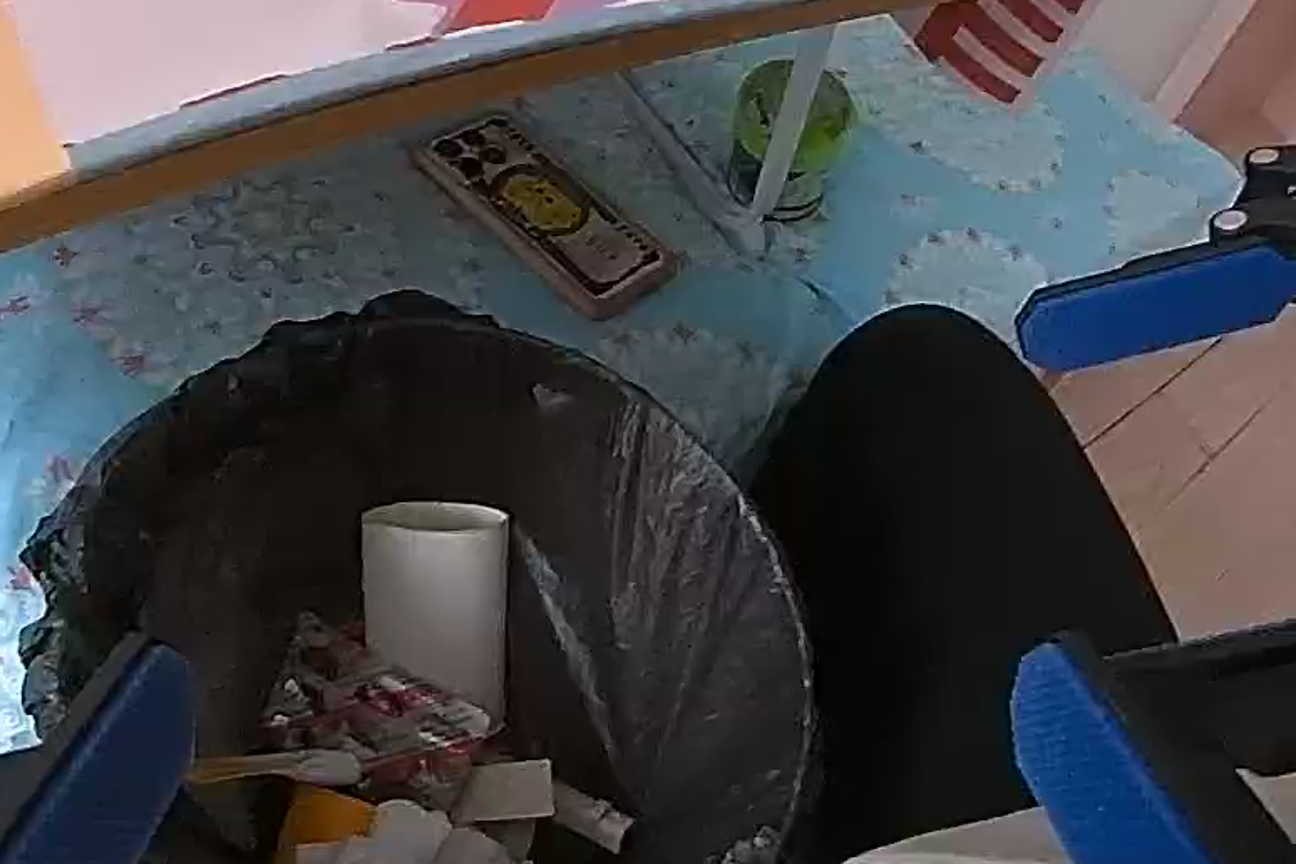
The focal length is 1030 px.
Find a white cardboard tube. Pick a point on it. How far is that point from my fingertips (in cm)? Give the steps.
Where the fingertips would meet: at (606, 630), depth ≈ 13.1 cm
White cardboard tube: at (434, 558), depth ≈ 38.2 cm
Ahead = object depth − fingertip depth = 38.2 − 13.1 = 25.1 cm
Right of the fingertips ≈ -6.6 cm
Down from the fingertips ≈ 3.9 cm
Straight-line distance = √(ahead² + right² + down²) = √(25.1² + (-6.6)² + 3.9²) = 26.2 cm
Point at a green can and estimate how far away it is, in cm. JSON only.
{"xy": [742, 149], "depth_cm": 63.3}
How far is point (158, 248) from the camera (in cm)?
50.0
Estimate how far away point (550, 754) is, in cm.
39.9
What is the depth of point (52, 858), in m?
0.073
